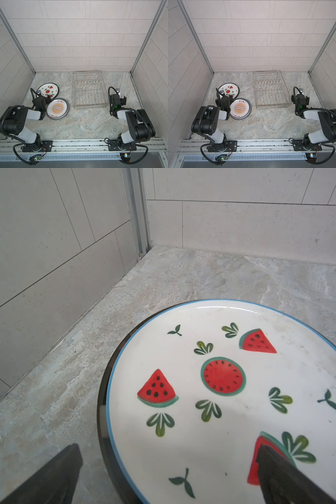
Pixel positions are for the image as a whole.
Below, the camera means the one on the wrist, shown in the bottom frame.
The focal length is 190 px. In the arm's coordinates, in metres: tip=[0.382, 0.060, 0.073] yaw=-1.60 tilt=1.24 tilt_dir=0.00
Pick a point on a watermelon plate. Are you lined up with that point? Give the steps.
Watermelon plate: pixel (244, 395)
Going straight down, the gripper lands at: (171, 477)
Gap right in the picture ≈ 0.063 m
Gap up in the picture ≈ 0.055 m
Picture right, in the arm's axes = (cos(yaw), sin(yaw)) = (cos(-1.60), sin(-1.60)) = (-0.029, -1.000)
Picture up, in the arm's axes = (-sin(yaw), cos(yaw)) = (1.000, -0.029)
Move = gap right * picture right + gap up * picture up = 0.063 * (-0.029, -1.000) + 0.055 * (1.000, -0.029) = (0.053, -0.065) m
Target = tip + move = (0.382, 0.060) + (0.053, -0.065) = (0.435, -0.005) m
Distance to move = sqrt(0.053^2 + (-0.065)^2) = 0.084 m
Lined up (within 0.02 m)? 0.084 >= 0.02, so no
